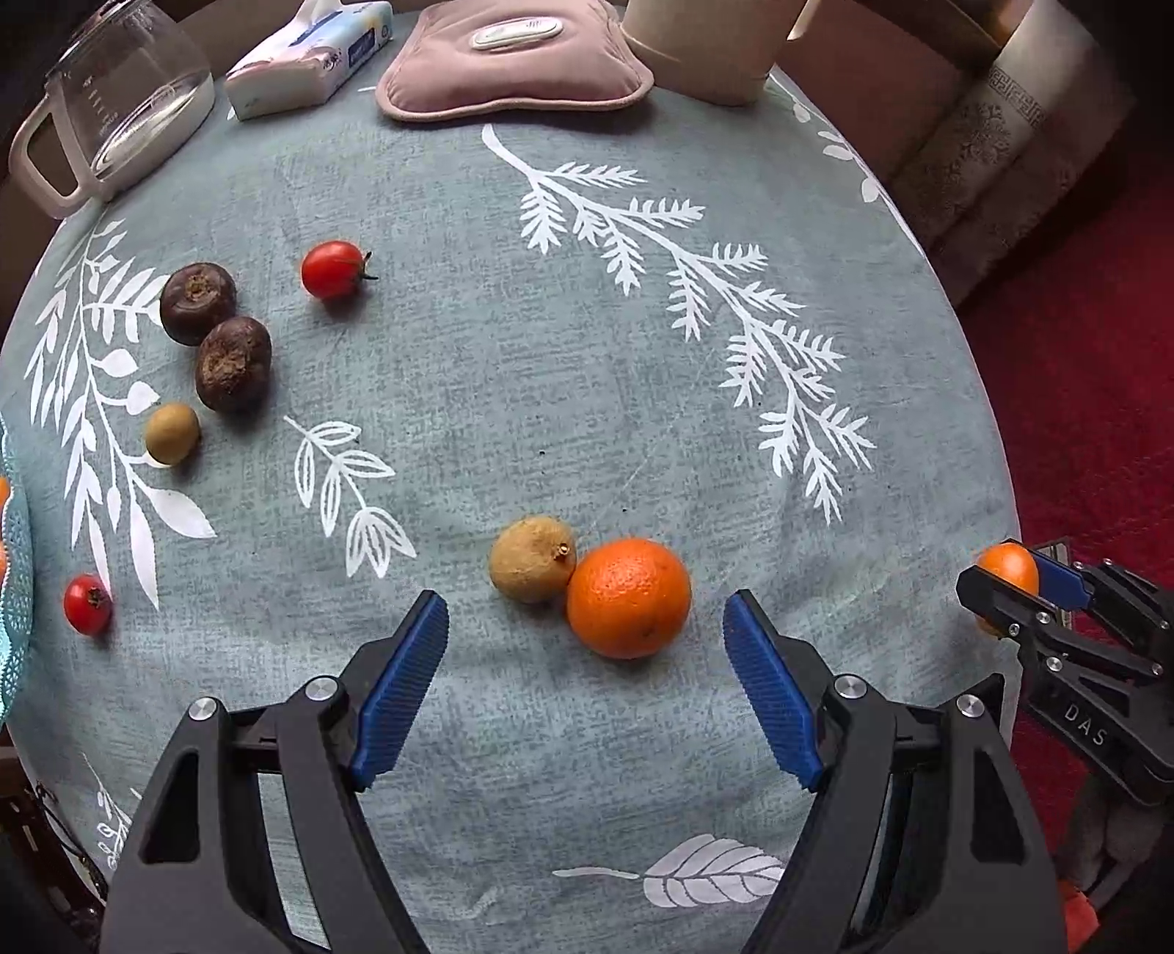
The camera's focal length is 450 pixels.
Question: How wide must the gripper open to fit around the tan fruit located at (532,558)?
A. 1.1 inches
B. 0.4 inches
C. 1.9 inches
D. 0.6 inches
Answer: A. 1.1 inches

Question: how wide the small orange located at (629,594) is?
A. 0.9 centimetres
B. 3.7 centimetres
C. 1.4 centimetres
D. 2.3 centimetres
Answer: B. 3.7 centimetres

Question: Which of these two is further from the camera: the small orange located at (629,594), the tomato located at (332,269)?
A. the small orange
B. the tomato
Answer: B. the tomato

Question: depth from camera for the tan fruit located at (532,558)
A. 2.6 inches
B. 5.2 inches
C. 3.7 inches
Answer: B. 5.2 inches

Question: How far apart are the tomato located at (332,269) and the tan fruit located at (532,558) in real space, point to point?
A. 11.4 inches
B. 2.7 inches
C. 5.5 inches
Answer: C. 5.5 inches

